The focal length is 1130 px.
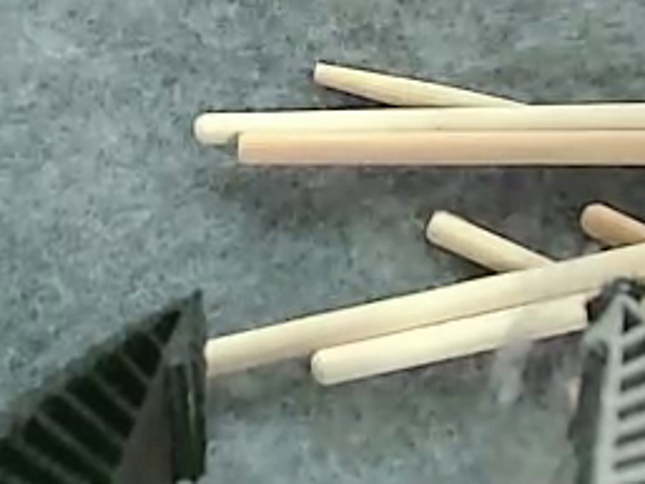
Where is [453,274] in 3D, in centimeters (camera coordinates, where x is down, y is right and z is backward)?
(0.5, 2.2, -19.1)

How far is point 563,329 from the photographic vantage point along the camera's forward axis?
0.581ft

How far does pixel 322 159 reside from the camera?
0.19 metres

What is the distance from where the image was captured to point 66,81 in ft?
0.68

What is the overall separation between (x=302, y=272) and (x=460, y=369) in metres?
0.03

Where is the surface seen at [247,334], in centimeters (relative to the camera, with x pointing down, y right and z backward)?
(1.5, -1.2, -17.9)

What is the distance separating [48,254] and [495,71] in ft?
0.28

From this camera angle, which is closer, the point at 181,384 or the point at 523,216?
the point at 181,384

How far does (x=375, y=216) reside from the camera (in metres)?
0.20

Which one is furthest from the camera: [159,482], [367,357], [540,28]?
[540,28]

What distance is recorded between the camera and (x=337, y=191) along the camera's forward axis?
0.645ft

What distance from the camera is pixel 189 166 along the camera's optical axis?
199mm

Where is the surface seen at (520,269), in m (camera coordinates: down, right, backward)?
(0.004, 0.032, -0.185)

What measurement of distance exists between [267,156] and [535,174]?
0.05 metres

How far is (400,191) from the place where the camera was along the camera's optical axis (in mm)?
196

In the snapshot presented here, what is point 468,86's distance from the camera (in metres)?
0.20

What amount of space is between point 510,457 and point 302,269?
0.04 metres

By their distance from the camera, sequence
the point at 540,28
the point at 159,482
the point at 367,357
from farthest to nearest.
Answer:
the point at 540,28, the point at 367,357, the point at 159,482

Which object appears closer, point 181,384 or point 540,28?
point 181,384

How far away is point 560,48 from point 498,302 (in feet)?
0.18

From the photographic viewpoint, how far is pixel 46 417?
0.11 m

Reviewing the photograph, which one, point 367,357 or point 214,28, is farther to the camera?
point 214,28
